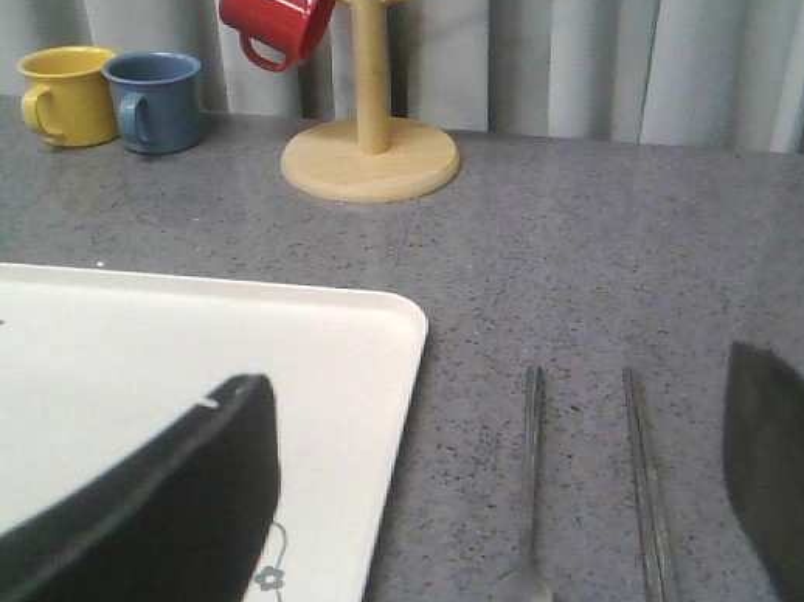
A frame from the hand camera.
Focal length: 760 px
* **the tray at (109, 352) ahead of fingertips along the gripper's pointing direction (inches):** 10.9
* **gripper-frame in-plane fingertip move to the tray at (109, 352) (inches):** left: 8.6, down: 6.0
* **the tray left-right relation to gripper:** left
